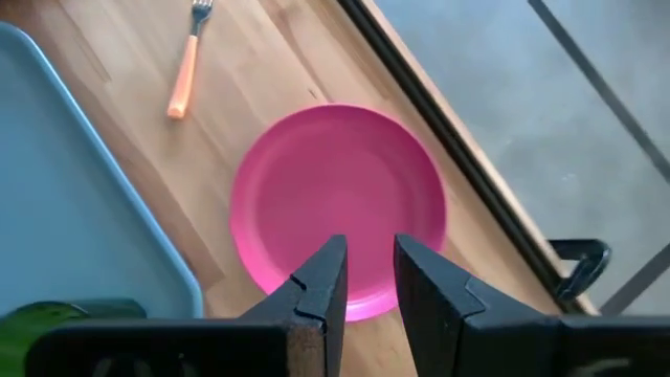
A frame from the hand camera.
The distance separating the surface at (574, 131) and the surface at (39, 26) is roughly 70 in.
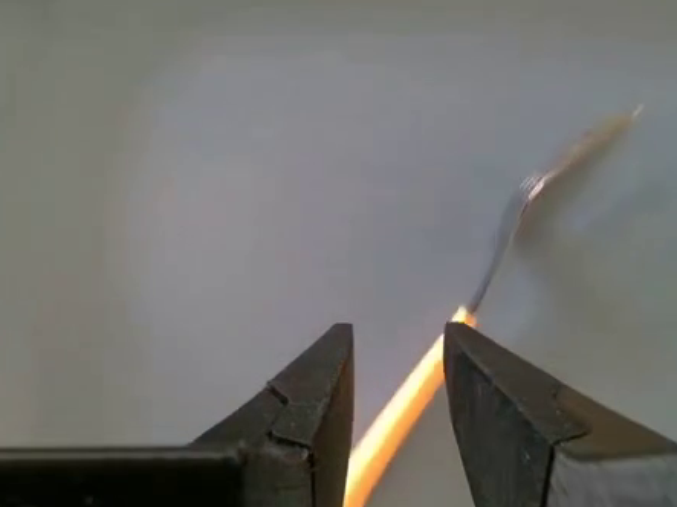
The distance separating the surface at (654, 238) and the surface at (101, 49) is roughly 10 in.
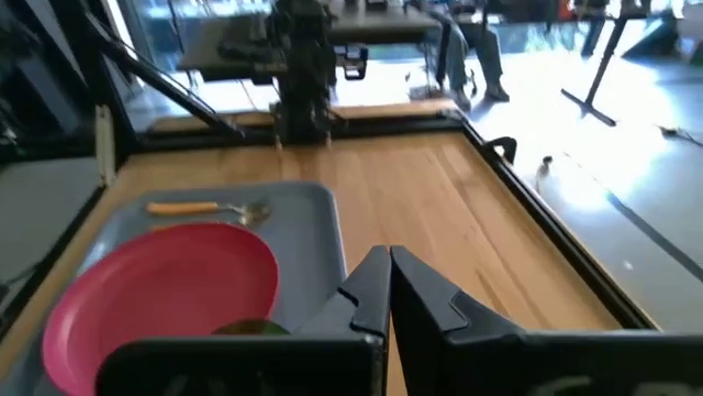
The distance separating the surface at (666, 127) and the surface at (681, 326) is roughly 81 in.
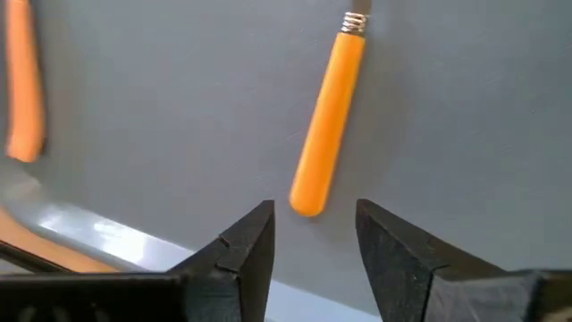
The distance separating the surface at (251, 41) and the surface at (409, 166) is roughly 4 in.
